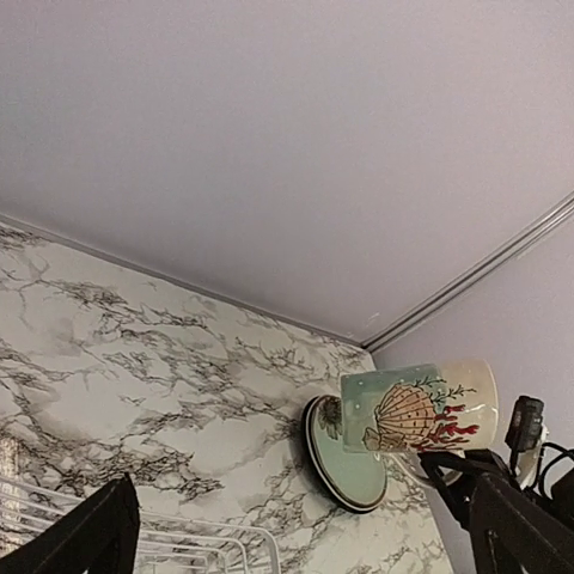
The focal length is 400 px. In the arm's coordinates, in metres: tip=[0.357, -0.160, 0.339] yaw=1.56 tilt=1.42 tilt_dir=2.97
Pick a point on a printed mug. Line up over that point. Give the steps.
Printed mug: pixel (426, 407)
Where the gripper would land: (25, 572)
Error right in the image ≈ 0.201 m
Error up in the image ≈ 0.160 m
Image right, in the arm's axes = (cos(yaw), sin(yaw)) = (cos(1.56), sin(1.56)) = (0.011, 1.000)
Image up, in the arm's axes = (-sin(yaw), cos(yaw)) = (-1.000, 0.011)
Move = error right × image right + error up × image up = 0.201 × (0.011, 1.000) + 0.160 × (-1.000, 0.011) = (-0.158, 0.203) m
Goal = tip + move = (0.357, -0.160) + (-0.158, 0.203) = (0.199, 0.043) m
Length of the move = √((-0.158)² + 0.203²) = 0.257 m
Already lined up (within 0.02 m)? 0.257 ≥ 0.02, so no
